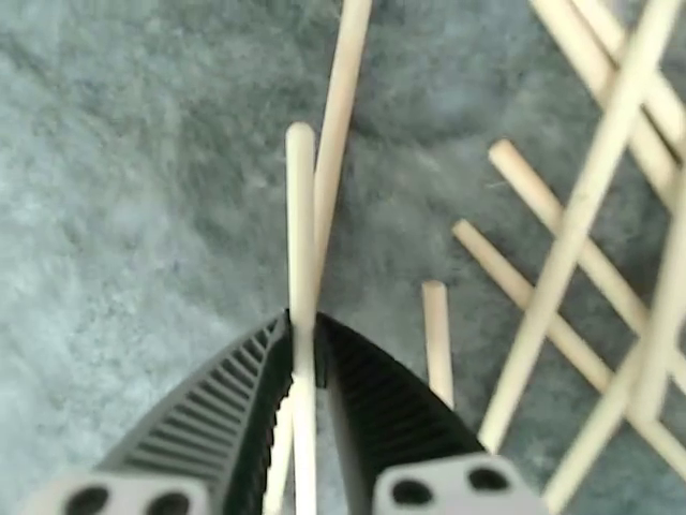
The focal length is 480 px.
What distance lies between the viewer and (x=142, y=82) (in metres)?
0.129

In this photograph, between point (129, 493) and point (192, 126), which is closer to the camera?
point (129, 493)

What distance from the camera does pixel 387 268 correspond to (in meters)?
0.142

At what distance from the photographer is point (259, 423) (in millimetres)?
96

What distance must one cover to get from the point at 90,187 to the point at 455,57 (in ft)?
0.350

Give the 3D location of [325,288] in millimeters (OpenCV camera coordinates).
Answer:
(-5, 8, 146)

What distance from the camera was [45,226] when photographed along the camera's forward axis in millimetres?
145

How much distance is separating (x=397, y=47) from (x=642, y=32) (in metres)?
0.059

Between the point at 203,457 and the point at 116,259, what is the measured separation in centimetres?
8.5

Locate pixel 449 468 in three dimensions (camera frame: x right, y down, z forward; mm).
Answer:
(17, 32, 75)

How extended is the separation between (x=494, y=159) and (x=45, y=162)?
12.6 cm

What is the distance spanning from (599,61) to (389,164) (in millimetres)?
57

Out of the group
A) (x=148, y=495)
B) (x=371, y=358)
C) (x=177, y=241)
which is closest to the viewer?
(x=148, y=495)

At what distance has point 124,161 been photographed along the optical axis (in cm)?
13.7

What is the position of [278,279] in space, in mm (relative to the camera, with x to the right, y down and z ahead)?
(-19, 6, 146)

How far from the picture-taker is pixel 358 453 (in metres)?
0.086

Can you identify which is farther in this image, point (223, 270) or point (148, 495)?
point (223, 270)

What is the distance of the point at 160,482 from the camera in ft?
0.242

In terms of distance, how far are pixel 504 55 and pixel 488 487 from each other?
99mm

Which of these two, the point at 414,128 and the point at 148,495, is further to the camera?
the point at 414,128

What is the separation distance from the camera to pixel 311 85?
0.126 metres

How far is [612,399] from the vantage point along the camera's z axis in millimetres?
149

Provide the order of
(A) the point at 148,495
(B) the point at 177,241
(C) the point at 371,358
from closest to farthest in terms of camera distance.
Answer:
(A) the point at 148,495
(C) the point at 371,358
(B) the point at 177,241
